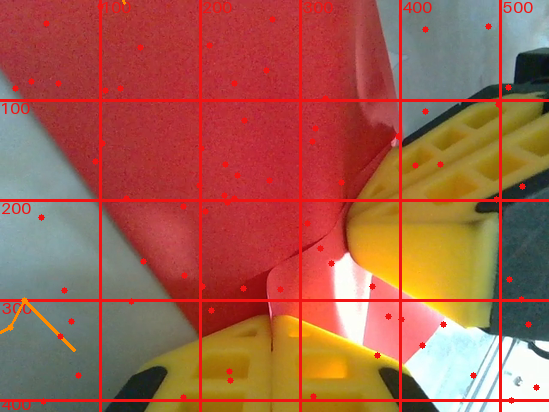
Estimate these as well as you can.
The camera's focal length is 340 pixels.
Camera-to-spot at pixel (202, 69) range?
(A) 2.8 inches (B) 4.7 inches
(A) 2.8 inches
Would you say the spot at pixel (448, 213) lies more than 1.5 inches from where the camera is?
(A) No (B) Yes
(B) Yes
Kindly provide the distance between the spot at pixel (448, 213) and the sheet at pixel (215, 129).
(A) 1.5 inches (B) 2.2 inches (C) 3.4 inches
(B) 2.2 inches
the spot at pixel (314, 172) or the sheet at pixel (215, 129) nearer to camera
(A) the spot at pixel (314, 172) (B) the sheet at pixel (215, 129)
(B) the sheet at pixel (215, 129)
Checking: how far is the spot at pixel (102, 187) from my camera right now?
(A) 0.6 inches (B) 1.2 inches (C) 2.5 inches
(C) 2.5 inches
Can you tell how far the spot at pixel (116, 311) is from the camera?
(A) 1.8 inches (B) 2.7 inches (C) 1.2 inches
(B) 2.7 inches
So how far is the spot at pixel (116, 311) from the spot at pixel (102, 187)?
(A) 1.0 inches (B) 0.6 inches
(A) 1.0 inches
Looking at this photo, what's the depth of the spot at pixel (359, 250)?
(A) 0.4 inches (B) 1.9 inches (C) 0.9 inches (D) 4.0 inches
(D) 4.0 inches
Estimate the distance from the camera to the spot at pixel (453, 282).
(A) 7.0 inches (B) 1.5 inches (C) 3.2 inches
(C) 3.2 inches
